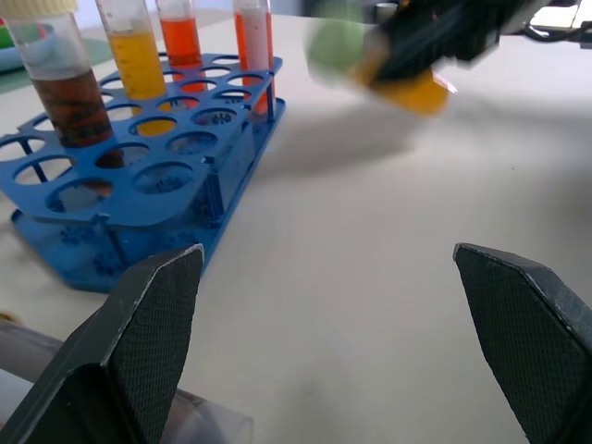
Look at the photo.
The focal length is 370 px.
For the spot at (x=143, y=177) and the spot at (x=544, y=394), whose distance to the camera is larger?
The spot at (x=143, y=177).
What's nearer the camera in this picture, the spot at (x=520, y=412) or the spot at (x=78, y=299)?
The spot at (x=520, y=412).
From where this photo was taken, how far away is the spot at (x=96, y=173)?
7.0 inches.
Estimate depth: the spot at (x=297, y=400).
5.2 inches.
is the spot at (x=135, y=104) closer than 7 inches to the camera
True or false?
False.
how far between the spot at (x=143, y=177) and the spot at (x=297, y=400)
4.9 inches.
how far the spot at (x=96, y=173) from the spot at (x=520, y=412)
7.4 inches.
